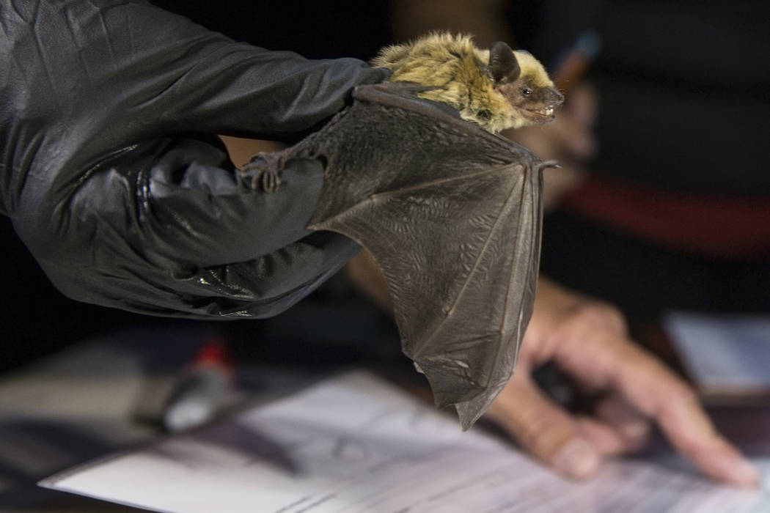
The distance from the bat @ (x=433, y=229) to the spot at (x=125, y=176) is 7.1 cm.
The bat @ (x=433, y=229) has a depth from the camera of 25.7 cm.
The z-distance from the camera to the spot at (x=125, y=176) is 24.1 cm.
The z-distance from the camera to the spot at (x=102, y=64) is 24.4 cm.
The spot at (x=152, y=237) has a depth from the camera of 24.0 cm.
